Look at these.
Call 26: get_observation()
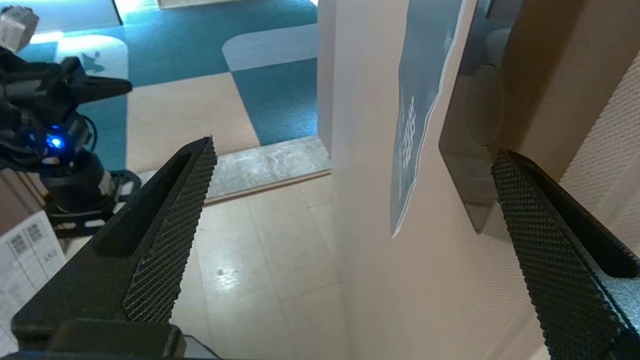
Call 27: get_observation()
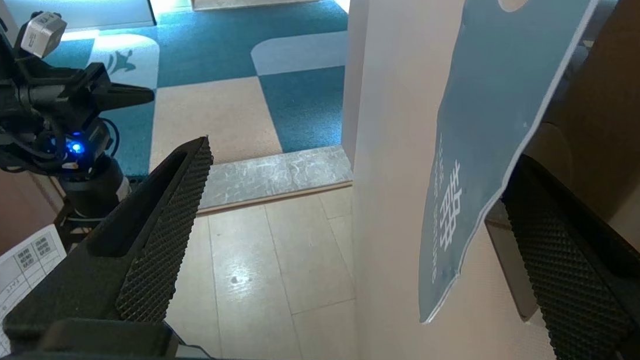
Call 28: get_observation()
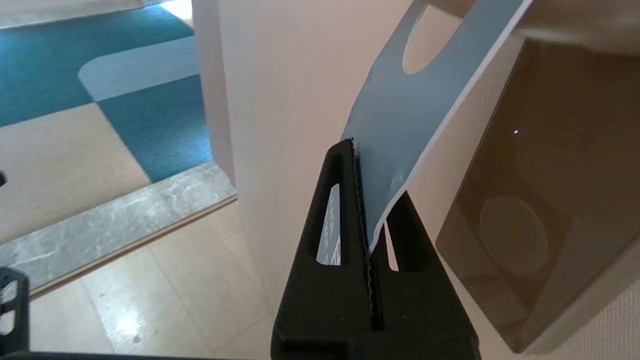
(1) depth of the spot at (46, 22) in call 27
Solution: 42.2 cm
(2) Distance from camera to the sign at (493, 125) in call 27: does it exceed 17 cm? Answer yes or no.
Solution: No
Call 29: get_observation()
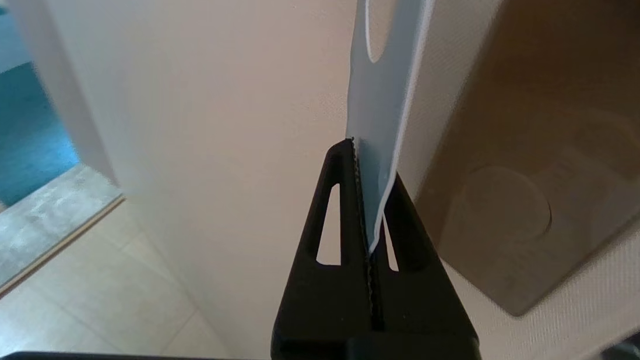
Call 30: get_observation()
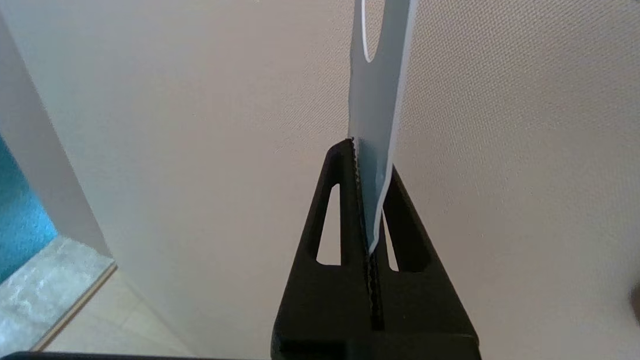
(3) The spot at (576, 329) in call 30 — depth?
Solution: 21.8 cm
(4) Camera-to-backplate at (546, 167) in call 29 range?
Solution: 13.6 cm
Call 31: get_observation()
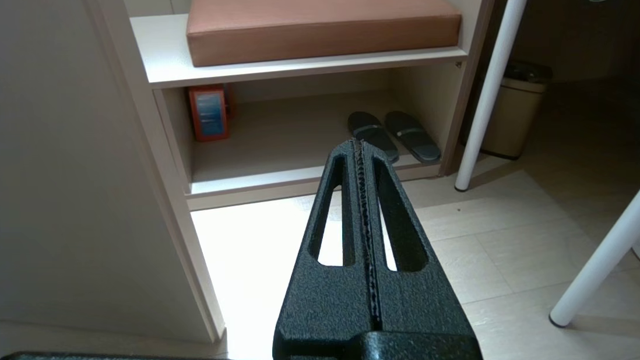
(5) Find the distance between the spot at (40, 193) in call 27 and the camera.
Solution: 102.6 cm
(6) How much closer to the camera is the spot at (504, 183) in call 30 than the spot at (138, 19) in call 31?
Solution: 92.1 cm
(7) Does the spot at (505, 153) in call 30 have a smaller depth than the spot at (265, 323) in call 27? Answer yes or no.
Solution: Yes
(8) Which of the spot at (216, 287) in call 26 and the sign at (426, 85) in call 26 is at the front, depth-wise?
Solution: The sign at (426, 85) in call 26
